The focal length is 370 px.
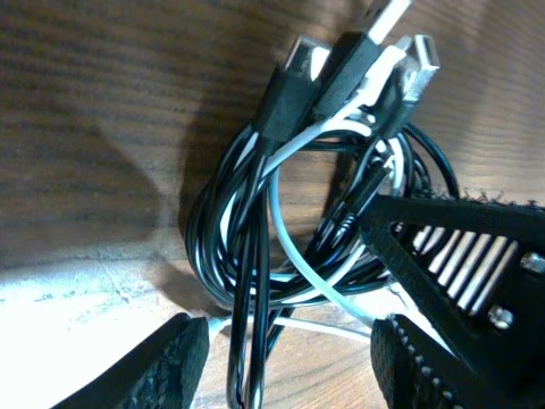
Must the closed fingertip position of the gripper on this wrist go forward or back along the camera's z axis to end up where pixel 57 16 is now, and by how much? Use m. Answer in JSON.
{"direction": "back", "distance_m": 0.017}

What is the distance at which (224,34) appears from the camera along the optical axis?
101mm

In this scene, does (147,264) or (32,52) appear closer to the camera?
(32,52)

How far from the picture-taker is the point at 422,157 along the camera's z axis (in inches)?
7.29

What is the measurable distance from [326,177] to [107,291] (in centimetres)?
8.7

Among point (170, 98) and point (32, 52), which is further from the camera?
point (170, 98)

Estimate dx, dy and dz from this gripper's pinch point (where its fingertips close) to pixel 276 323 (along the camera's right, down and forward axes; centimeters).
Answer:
(-0.2, 1.6, 6.0)

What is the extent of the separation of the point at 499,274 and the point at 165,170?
0.368ft

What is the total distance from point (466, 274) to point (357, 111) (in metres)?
0.069

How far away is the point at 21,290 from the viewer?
0.095 meters

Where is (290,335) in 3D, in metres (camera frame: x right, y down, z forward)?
(0.009, 0.063, 0.175)

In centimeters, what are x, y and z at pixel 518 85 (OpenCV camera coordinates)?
(15.5, -7.5, 22.3)

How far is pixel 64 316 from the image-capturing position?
0.105 metres

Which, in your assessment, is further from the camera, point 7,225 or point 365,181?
point 365,181

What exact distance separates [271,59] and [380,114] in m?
0.038

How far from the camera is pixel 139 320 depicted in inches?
4.74

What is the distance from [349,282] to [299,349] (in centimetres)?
5.3

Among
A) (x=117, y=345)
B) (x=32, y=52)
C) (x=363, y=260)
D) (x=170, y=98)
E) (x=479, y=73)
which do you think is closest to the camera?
(x=32, y=52)

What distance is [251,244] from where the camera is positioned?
11.0cm

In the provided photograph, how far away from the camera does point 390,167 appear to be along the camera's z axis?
138mm

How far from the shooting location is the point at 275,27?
10.9cm

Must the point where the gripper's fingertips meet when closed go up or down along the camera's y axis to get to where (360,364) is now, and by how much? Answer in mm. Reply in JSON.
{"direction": "down", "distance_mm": 70}

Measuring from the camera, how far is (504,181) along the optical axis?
27.1 cm

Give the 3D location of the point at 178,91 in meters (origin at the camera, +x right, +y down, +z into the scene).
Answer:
(-0.025, -0.030, 0.100)

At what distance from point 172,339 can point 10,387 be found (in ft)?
0.190

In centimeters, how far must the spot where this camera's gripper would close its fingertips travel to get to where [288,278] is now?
4.7

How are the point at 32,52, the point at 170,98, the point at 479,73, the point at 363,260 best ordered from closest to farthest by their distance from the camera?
the point at 32,52, the point at 170,98, the point at 363,260, the point at 479,73
